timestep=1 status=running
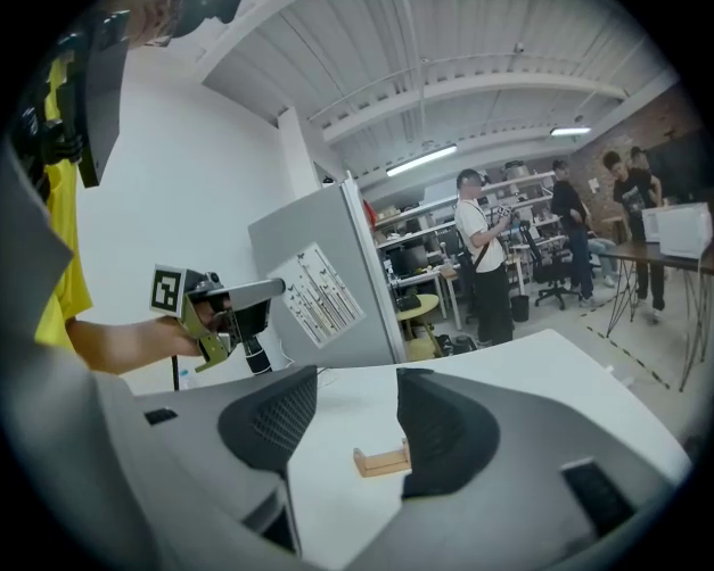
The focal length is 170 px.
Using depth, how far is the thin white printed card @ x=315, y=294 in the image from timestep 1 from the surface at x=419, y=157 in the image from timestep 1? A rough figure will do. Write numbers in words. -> two hundred ninety-two centimetres
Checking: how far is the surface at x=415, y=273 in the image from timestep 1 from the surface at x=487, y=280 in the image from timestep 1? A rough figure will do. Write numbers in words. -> one hundred sixty-two centimetres
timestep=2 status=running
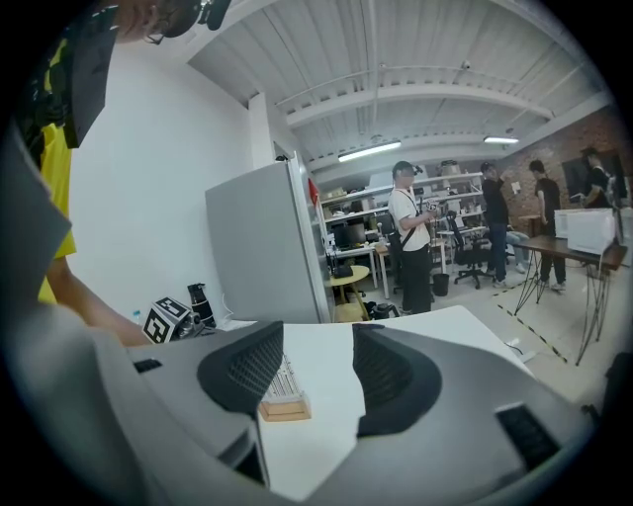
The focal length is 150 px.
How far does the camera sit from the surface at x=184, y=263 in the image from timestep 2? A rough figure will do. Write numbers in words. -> sixty-two centimetres
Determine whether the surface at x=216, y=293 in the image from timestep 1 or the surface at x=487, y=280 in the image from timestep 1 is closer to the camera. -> the surface at x=216, y=293 in the image from timestep 1
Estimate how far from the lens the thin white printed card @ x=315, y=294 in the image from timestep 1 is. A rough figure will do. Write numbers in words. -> twenty-four centimetres
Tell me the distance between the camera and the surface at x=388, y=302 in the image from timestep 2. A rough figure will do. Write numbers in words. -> one hundred ninety-two centimetres
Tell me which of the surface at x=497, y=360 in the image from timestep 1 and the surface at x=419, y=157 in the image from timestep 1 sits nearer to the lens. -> the surface at x=497, y=360 in the image from timestep 1
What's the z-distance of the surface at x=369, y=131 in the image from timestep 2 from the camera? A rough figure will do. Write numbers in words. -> two hundred thirty-two centimetres
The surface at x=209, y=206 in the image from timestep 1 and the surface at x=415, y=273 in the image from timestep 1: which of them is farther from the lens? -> the surface at x=415, y=273 in the image from timestep 1
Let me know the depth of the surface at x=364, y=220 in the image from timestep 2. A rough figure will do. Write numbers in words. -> three hundred twenty centimetres
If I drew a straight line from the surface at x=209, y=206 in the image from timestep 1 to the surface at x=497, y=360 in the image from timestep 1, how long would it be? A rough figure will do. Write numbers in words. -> one hundred thirty-three centimetres
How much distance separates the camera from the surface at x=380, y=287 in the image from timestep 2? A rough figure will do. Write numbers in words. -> two hundred forty-one centimetres
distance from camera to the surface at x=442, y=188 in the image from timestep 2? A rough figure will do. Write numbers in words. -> two hundred sixty centimetres
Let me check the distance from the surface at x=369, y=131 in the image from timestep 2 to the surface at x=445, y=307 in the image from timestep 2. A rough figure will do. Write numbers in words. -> three hundred sixteen centimetres
